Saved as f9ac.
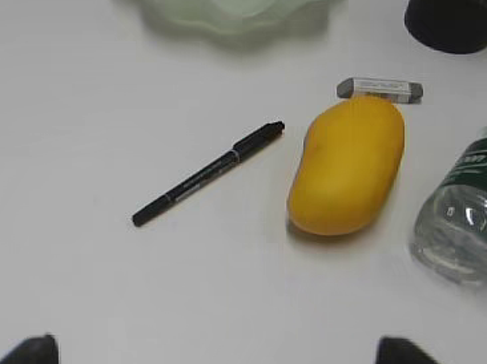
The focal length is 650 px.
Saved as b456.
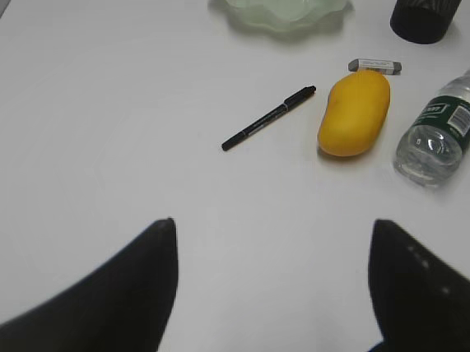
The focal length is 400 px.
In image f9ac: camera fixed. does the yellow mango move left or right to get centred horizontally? left
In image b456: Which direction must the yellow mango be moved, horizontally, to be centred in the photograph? left
